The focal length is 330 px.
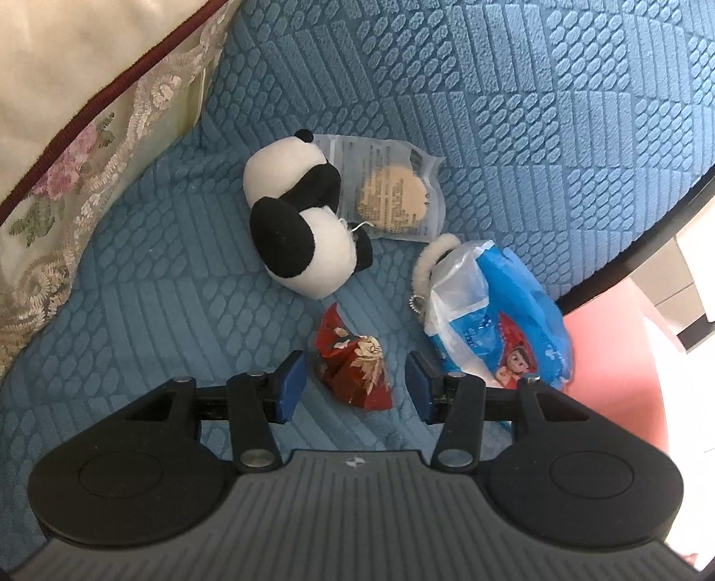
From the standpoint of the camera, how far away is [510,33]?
14.5 cm

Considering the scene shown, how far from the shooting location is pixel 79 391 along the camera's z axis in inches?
4.41

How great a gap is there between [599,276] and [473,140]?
0.17 metres

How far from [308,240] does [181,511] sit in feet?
0.44

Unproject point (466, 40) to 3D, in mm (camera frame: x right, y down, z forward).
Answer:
(65, -146, 156)

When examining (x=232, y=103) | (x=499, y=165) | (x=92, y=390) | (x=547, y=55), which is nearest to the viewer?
(x=92, y=390)

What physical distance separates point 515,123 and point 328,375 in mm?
199

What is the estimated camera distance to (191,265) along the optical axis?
0.577 feet

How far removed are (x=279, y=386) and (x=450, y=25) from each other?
0.682 ft

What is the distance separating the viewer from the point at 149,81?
122mm

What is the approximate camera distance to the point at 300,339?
188 mm

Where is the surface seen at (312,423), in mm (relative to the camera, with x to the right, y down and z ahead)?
(-24, 74, 166)

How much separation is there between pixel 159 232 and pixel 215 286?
0.164 feet

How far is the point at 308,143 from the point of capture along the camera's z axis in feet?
0.61

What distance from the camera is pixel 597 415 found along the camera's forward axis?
66 millimetres

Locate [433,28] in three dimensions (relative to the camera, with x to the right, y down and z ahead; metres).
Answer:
(0.045, -0.153, 0.155)

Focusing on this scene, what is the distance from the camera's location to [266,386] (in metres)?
0.10

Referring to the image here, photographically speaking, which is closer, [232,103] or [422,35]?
[422,35]

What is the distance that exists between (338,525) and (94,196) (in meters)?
0.17

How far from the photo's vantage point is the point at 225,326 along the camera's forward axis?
17.0 cm

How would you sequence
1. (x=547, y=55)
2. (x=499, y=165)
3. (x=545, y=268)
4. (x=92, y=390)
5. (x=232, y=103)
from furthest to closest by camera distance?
(x=545, y=268)
(x=499, y=165)
(x=232, y=103)
(x=547, y=55)
(x=92, y=390)

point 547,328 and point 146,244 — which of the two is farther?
point 547,328

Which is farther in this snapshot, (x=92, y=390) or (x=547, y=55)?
(x=547, y=55)
